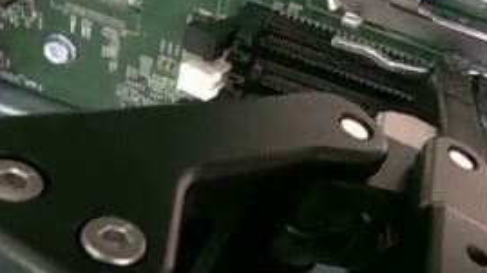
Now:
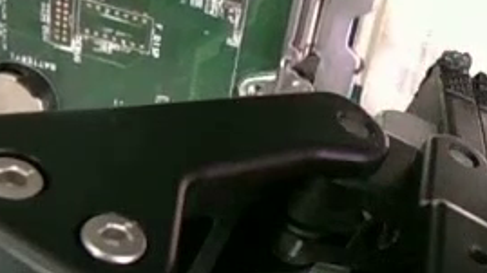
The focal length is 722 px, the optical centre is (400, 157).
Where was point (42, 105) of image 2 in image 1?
out of view
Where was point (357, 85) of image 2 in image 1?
out of view
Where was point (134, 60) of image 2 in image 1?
out of view
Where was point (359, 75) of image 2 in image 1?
out of view
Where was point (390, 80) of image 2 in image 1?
out of view
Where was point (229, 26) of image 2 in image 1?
out of view
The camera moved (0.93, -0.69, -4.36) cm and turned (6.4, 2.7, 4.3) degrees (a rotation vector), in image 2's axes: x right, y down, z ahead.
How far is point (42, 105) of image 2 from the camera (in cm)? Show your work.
In image 1: out of view, so can't triangulate
Estimated depth ≈ 19.9 cm
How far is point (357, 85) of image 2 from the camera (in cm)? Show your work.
In image 1: out of view, so can't triangulate
Estimated depth ≈ 18.8 cm
